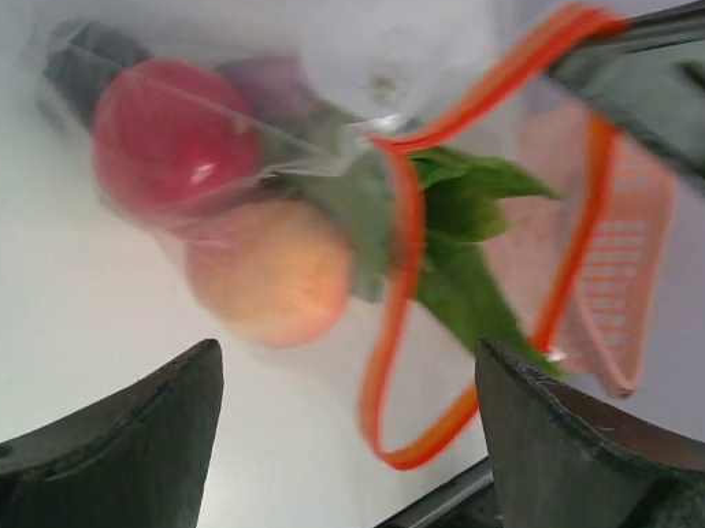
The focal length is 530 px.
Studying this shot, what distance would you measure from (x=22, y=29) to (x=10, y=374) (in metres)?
0.189

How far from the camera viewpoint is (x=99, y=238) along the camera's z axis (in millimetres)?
320

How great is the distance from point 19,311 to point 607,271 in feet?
1.807

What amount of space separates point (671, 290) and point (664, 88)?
0.596 meters

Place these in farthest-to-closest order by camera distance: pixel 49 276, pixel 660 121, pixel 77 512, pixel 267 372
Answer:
pixel 267 372 → pixel 49 276 → pixel 660 121 → pixel 77 512

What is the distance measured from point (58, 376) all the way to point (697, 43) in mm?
328

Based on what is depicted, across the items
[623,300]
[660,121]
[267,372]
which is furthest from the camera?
[623,300]

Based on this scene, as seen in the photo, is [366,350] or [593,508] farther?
[366,350]

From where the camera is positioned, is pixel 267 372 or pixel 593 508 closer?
pixel 593 508

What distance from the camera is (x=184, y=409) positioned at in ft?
0.375

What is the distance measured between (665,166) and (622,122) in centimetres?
2.1

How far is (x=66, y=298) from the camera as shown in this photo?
0.305m

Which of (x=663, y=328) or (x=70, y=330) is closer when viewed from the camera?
(x=70, y=330)

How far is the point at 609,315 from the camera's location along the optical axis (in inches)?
21.59

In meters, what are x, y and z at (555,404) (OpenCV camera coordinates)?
(0.037, 0.025, 0.095)

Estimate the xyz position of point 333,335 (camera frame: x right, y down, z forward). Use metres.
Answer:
(-0.016, 0.061, 0.449)

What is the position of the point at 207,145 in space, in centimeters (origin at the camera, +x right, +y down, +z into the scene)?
(-6.5, -5.3, 24.2)

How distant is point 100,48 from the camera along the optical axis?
1.075ft

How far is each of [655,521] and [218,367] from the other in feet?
0.362

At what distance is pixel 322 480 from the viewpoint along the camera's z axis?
1.420ft

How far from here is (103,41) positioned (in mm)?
329

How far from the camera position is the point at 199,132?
243 millimetres

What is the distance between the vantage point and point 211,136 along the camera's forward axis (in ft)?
0.802
